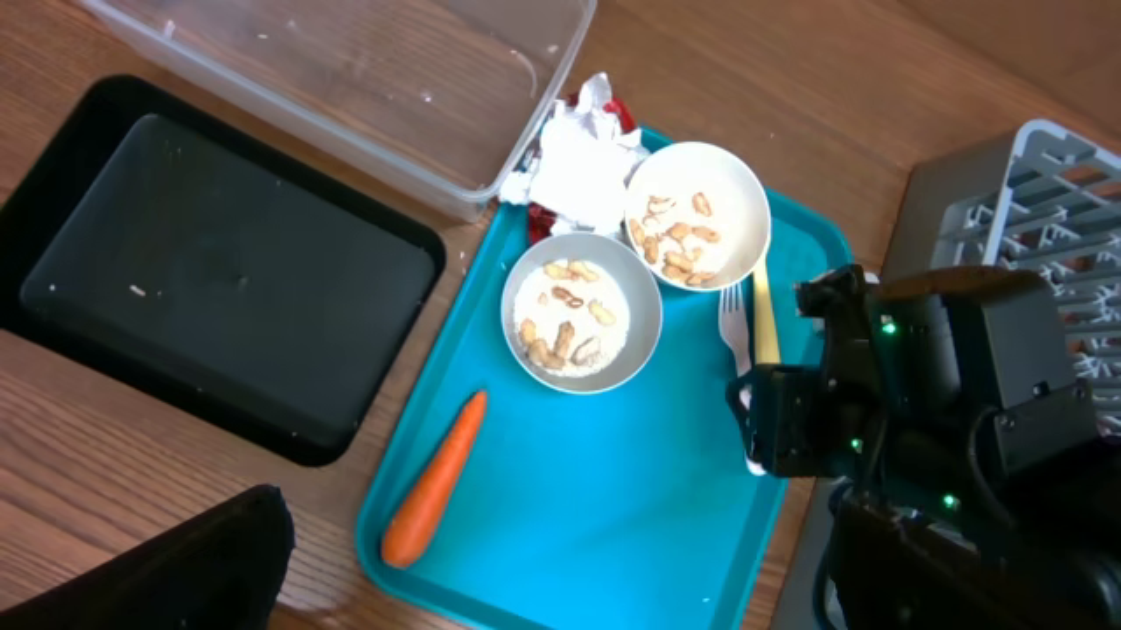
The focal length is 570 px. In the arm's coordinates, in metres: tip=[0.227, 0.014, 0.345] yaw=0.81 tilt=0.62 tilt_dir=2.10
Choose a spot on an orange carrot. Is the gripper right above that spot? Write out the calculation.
Orange carrot: at (414, 524)
Spot straight below the gripper: (470, 419)
Error right in the picture ≈ -0.037 m
Error up in the picture ≈ -0.073 m
Picture right, in the arm's axes = (cos(yaw), sin(yaw)) = (cos(0.81), sin(0.81)) = (0.689, 0.724)
Picture up, in the arm's axes = (-sin(yaw), cos(yaw)) = (-0.724, 0.689)
Move = error right · picture right + error up · picture up = -0.037 · (0.689, 0.724) + (-0.073) · (-0.724, 0.689) = (0.027, -0.077) m
Target = tip + move = (0.227, 0.014) + (0.027, -0.077) = (0.254, -0.063) m
Distance to move = √(0.027² + (-0.077)²) = 0.082 m
Lined up (within 0.02 m)? 0.082 ≥ 0.02, so no
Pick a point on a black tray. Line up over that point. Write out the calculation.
Black tray: at (212, 273)
Spot straight below the gripper: (470, 419)
Error right in the picture ≈ -0.192 m
Error up in the picture ≈ 0.104 m
Picture right, in the arm's axes = (cos(yaw), sin(yaw)) = (cos(0.81), sin(0.81)) = (0.689, 0.724)
Picture up, in the arm's axes = (-sin(yaw), cos(yaw)) = (-0.724, 0.689)
Move = error right · picture right + error up · picture up = -0.192 · (0.689, 0.724) + 0.104 · (-0.724, 0.689) = (-0.208, -0.067) m
Target = tip + move = (0.227, 0.014) + (-0.208, -0.067) = (0.019, -0.053) m
Distance to move = √((-0.208)² + (-0.067)²) = 0.219 m
Lined up before the move (within 0.02 m)? 0.219 ≥ 0.02, so no
